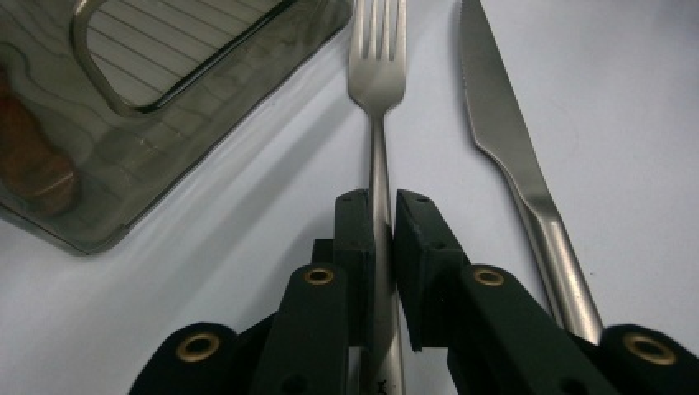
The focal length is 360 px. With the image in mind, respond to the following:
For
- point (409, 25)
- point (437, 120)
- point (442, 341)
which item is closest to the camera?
point (442, 341)

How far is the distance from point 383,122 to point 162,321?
0.322 ft

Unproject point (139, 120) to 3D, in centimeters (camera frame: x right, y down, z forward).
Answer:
(-5.5, -2.0, 9.4)

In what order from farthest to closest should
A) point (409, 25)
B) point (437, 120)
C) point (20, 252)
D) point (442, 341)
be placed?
1. point (409, 25)
2. point (437, 120)
3. point (20, 252)
4. point (442, 341)

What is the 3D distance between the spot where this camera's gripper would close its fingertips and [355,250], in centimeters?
4.3

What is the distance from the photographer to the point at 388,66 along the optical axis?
0.473 ft

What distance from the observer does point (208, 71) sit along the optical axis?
4.16 inches

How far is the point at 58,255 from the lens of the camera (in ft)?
0.354

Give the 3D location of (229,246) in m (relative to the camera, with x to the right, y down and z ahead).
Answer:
(-0.038, 0.015, 0.112)

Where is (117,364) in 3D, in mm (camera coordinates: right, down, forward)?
(-62, 45, 95)

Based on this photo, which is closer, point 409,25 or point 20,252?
point 20,252

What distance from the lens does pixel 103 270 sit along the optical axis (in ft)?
0.349

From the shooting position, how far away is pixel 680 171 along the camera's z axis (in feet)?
0.443

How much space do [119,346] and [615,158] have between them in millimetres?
179

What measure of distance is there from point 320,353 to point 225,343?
15mm

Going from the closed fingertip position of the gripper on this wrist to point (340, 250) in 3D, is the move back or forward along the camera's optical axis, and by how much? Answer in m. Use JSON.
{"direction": "back", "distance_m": 0.041}

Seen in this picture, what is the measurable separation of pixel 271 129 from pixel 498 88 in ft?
0.305

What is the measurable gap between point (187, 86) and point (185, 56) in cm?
6.1

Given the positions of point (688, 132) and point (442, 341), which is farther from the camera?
point (688, 132)

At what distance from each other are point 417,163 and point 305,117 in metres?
0.046

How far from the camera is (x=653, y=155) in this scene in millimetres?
138

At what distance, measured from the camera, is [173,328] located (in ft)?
0.327

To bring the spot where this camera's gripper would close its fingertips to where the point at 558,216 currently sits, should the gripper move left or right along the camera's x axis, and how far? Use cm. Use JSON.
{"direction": "right", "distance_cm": 5.9}

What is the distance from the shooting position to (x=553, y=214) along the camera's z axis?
11.8 cm

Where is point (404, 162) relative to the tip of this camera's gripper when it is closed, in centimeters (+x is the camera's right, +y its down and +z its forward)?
(1.0, -2.0, 1.7)

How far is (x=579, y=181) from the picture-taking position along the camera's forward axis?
5.13 inches

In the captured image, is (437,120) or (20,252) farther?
(437,120)
